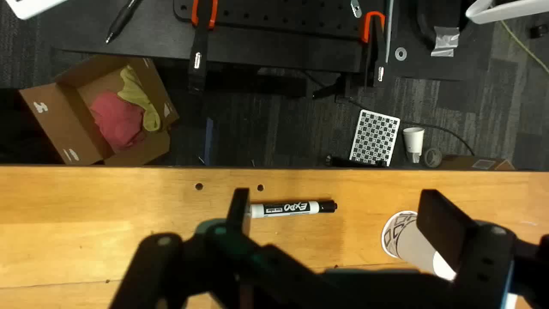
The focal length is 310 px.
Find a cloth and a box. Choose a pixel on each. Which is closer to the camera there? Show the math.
Cloth: at (132, 93), depth ≈ 117.8 cm
Box: at (60, 100), depth ≈ 99.3 cm
Compare the depths: 99.3 < 117.8
Closer: box
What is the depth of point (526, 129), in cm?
171.2
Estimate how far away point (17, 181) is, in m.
0.372
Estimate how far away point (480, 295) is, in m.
0.075
